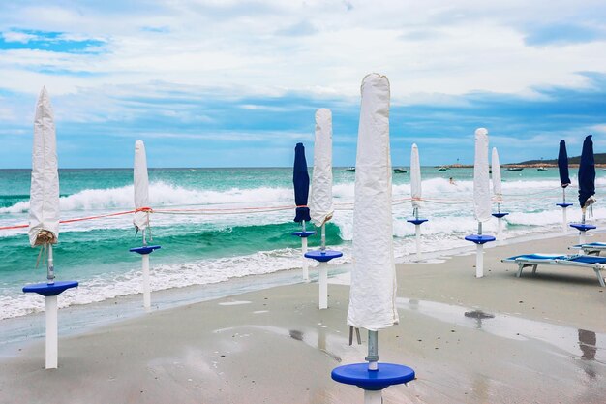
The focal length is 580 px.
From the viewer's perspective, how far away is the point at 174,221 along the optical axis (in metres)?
26.5

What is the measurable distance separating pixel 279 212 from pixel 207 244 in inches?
473

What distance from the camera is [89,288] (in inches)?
491

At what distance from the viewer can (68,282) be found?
675 centimetres

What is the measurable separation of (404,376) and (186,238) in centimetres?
1735

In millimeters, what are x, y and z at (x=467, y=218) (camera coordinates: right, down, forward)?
(7633, 766, 26750)

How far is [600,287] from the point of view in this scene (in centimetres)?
1042

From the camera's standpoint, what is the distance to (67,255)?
56.1 ft

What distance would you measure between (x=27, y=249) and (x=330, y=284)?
11.1 m

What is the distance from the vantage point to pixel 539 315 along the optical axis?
8625 mm

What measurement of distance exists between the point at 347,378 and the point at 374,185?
1260 millimetres

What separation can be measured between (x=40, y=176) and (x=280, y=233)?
15868 millimetres

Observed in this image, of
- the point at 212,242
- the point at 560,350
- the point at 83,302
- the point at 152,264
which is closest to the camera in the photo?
the point at 560,350

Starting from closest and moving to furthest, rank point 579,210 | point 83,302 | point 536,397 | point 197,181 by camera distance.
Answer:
point 536,397
point 83,302
point 579,210
point 197,181

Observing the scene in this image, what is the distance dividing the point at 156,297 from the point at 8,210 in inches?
1196

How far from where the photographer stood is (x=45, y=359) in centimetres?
679

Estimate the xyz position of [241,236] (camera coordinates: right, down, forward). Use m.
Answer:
(-2.26, 1.28, 21.19)

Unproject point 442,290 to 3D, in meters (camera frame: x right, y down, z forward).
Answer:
(2.61, 1.64, 10.73)

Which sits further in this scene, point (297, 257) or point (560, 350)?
point (297, 257)

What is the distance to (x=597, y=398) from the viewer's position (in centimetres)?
547

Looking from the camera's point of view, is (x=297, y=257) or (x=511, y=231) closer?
(x=297, y=257)

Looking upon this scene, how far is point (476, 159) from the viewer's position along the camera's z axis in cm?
1116

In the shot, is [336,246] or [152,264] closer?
[152,264]
